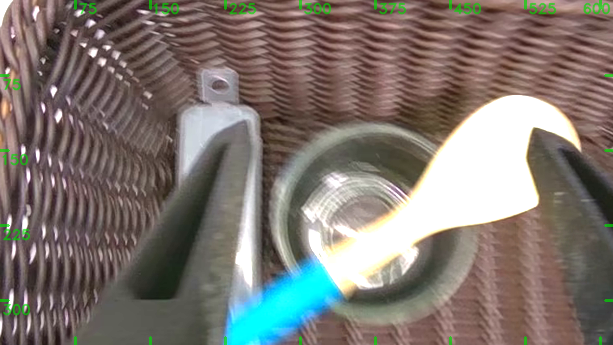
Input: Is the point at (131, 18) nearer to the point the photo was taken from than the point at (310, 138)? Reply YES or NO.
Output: YES
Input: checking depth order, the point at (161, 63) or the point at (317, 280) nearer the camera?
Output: the point at (317, 280)
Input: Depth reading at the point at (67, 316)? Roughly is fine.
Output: 0.19 m
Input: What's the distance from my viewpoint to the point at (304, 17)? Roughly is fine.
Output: 0.20 m
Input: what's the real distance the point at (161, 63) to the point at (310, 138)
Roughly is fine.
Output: 0.08 m
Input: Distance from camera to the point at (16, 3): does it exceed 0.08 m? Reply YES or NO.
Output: YES
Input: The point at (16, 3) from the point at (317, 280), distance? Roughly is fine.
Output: 0.14 m
